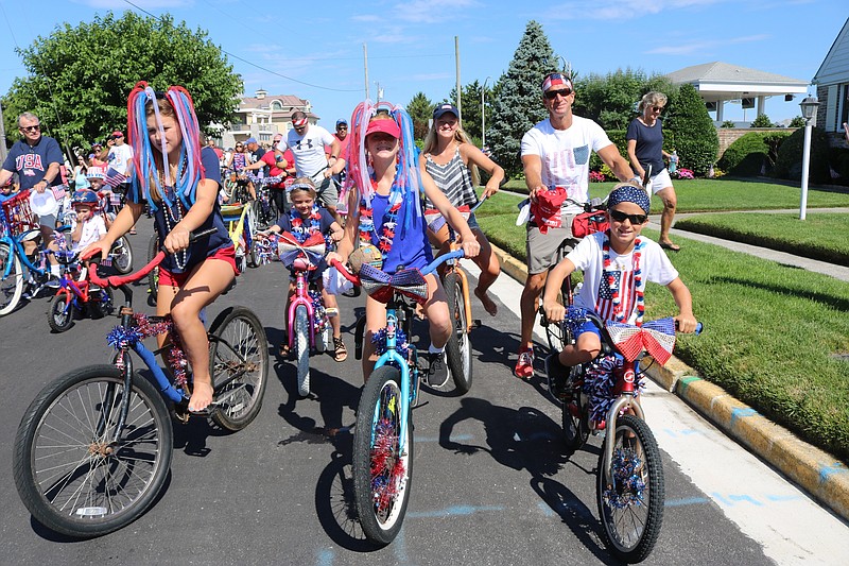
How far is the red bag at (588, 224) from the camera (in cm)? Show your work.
Edges: (571, 229), (607, 217)
Physical size ≈ 26.5 cm
Size in pixels = √((607 − 571)² + (229 − 217)²) = 38 px
Focal length ≈ 710 px
Depth = focal length × physical size ÷ size in pixels = 710 × 26.5 ÷ 38 = 495.1 cm
